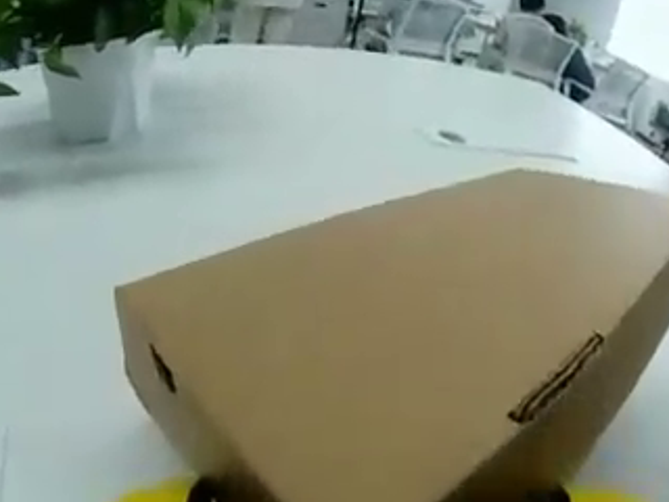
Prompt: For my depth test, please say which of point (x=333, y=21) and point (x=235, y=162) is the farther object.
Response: point (x=333, y=21)

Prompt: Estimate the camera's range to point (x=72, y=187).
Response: 39 centimeters

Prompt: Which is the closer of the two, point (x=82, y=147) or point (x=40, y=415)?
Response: point (x=40, y=415)

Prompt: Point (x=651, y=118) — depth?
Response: 383 centimeters

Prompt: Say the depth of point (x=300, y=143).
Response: 52 centimeters

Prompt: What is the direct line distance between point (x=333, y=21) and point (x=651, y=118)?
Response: 355 centimeters

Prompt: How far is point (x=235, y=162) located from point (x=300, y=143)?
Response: 9 centimeters

